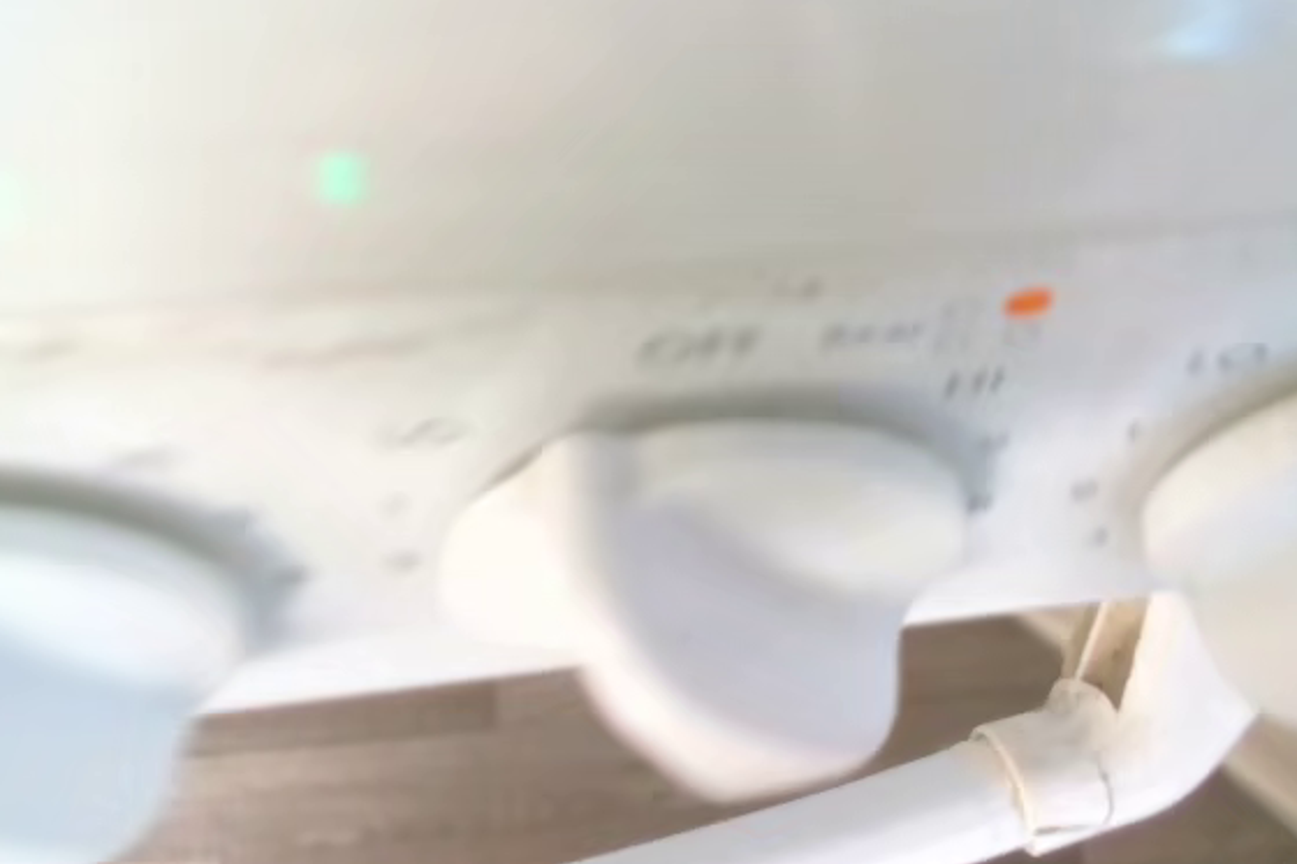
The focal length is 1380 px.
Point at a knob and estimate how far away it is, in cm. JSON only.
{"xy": [723, 570], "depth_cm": 11.8}
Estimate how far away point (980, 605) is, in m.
0.171
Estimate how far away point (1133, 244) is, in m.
0.104
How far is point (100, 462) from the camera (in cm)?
11.5
